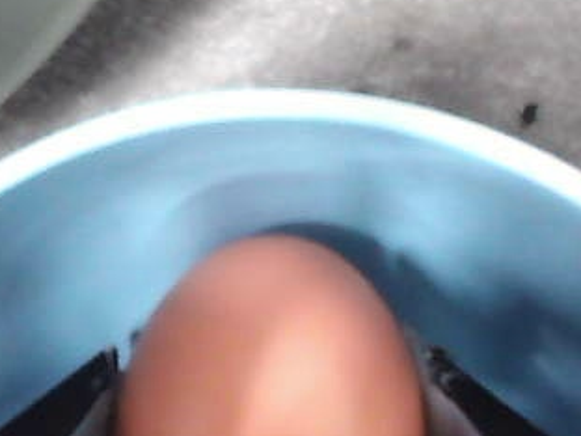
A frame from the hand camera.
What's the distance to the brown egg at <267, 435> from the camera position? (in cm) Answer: roughly 9.6 centimetres
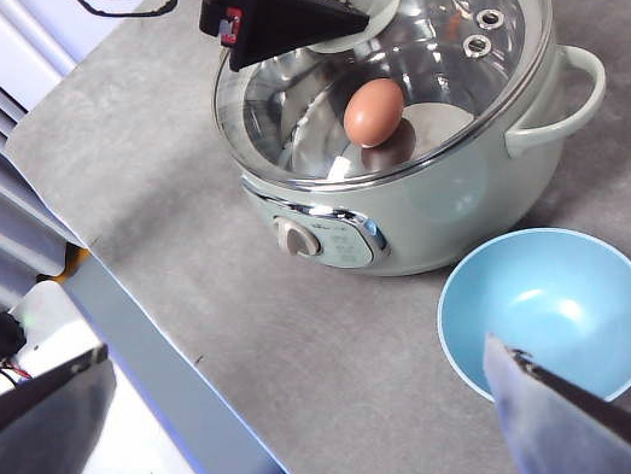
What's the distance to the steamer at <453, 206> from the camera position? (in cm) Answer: roughly 34.7 centimetres
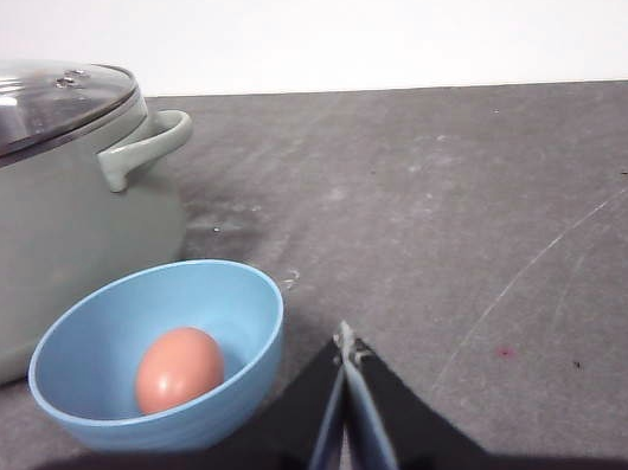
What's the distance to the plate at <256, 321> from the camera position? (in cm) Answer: roughly 30.3 centimetres
